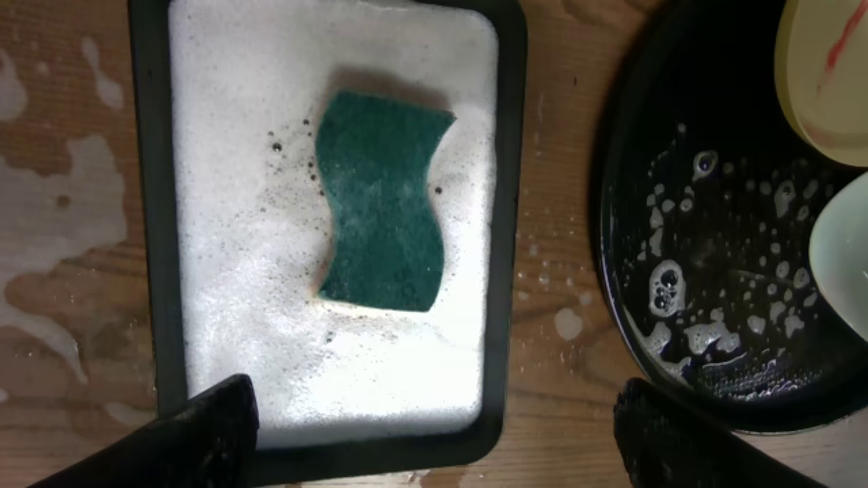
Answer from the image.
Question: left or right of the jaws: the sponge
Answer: left

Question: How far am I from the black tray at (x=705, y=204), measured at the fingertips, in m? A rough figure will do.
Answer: 0.29m in a straight line.

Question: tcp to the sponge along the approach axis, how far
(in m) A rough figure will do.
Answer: The sponge: 0.14m.

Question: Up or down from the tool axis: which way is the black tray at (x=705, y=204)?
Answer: Move the gripper down.

